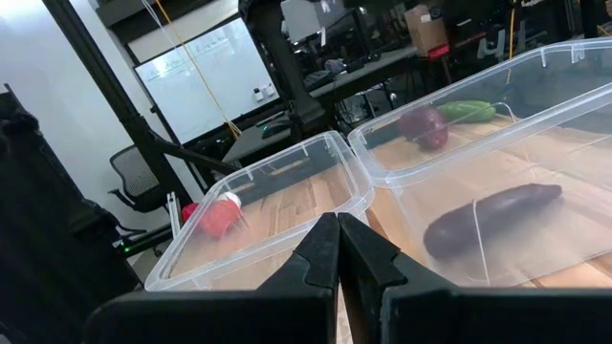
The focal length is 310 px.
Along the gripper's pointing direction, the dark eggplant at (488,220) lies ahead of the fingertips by 109 millimeters.
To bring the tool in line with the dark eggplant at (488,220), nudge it right.
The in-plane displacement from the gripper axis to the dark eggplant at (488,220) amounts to 120 millimeters to the right and 59 millimeters down.
